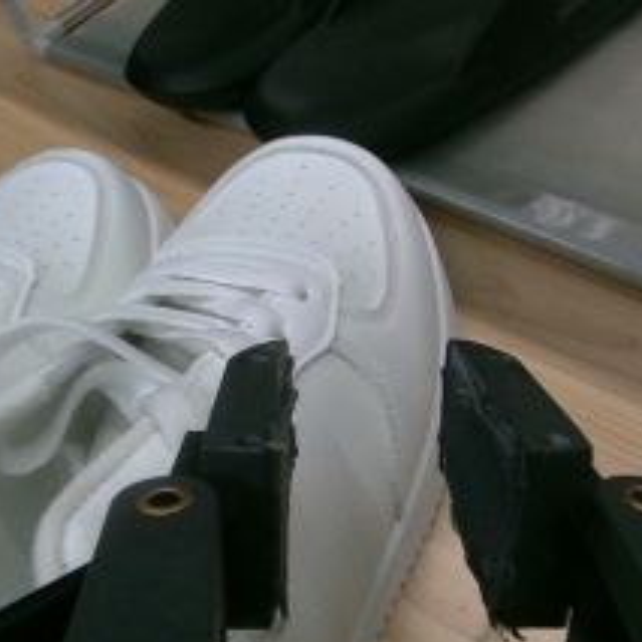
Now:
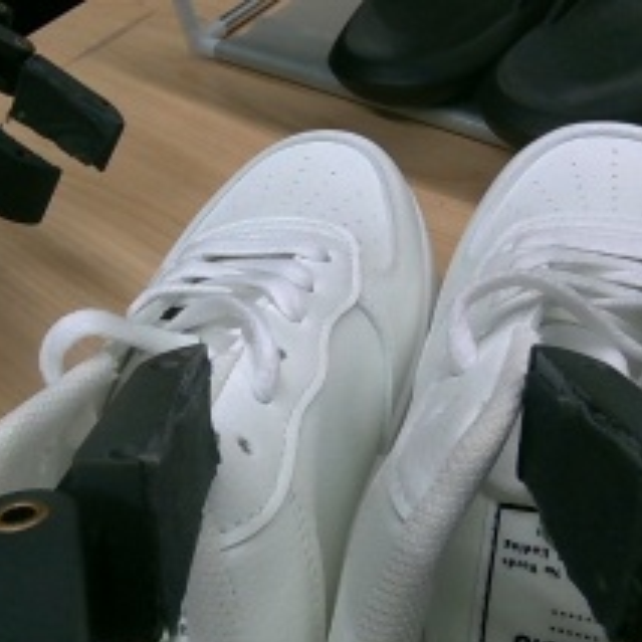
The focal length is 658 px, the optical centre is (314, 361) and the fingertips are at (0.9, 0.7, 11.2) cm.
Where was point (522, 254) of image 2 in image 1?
[135, 286]
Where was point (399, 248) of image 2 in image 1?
[95, 270]
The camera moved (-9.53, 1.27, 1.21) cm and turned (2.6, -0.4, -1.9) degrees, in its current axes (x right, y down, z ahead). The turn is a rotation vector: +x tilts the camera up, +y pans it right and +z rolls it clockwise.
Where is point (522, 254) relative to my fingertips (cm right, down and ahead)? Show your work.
In image 1: (135, 286)
Lens distortion: small
Corrected for the turn = (135, 286) rotated by (-2.6, 0.4, 1.9) degrees = (143, 310)
Disparity in x = 143 - 522 = -379 px
Pixels from centre = 143 - 314 = -171 px
Depth = (focal length · move right - pixels from centre · move ahead) / disparity = (658 · (-9.53) - (-171) · 1.21) / (-379) = (-6270.74 - (-206.91)) / (-379) = -6063.83 / (-379) = 16.0 cm
Right of the camera = (x - centre x) · depth / focal length = (522 - 314) · 16.0 / 658 = 5.1 cm
Down from the camera = (y - centre y) · depth / focal length = (254 - 361) · 16.0 / 658 = -2.6 cm
Offset = (right, down, depth) - fingertips = (5.1, -2.6, 16.0) - (0.9, 0.7, 11.2) = (4.2, -3.3, 4.8) cm
Would closing now pinch that exact spot? no
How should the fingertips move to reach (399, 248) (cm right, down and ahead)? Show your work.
In image 1: (95, 270)
Lens distortion: small
Corrected for the turn = (95, 270) rotated by (-2.6, 0.4, 1.9) degrees = (104, 293)
Disparity in x = 104 - 399 = -295 px
Pixels from centre = 104 - 314 = -210 px
Depth = (focal length · move right - pixels from centre · move ahead) / disparity = (658 · (-9.53) - (-210) · 1.21) / (-295) = (-6270.74 - (-254.1)) / (-295) = -6016.64 / (-295) = 20.4 cm
Right of the camera = (x - centre x) · depth / focal length = (399 - 314) · 20.4 / 658 = 2.6 cm
Down from the camera = (y - centre y) · depth / focal length = (248 - 361) · 20.4 / 658 = -3.5 cm
Offset = (right, down, depth) - fingertips = (2.6, -3.5, 20.4) - (0.9, 0.7, 11.2) = (1.7, -4.2, 9.2) cm
Would closing now pinch that exact spot? no
